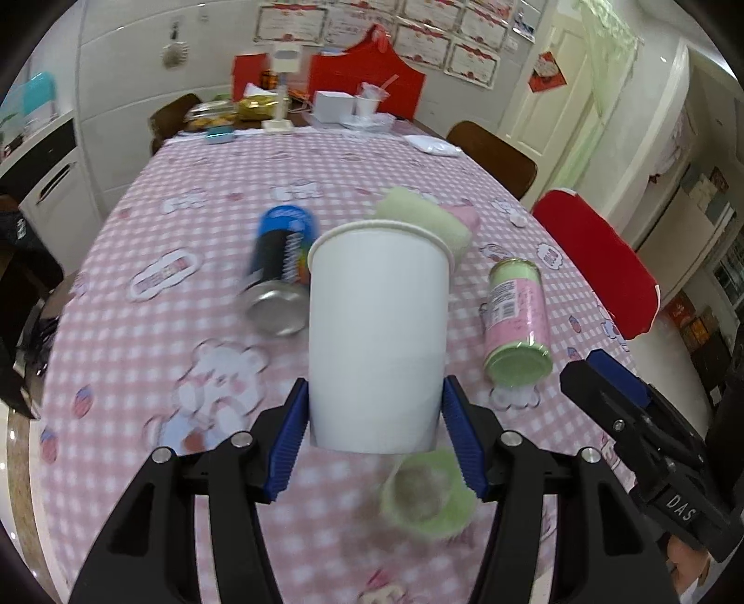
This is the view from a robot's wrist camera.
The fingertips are 9.4 cm off the table.
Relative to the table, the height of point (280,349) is 0.0 cm.
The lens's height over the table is 21.4 cm.
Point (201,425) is 0.0 cm above the table.
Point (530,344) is 6.5 cm above the table.
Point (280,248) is 6.3 cm above the table.
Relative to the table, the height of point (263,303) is 4.8 cm.
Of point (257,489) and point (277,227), point (277,227) is lower.
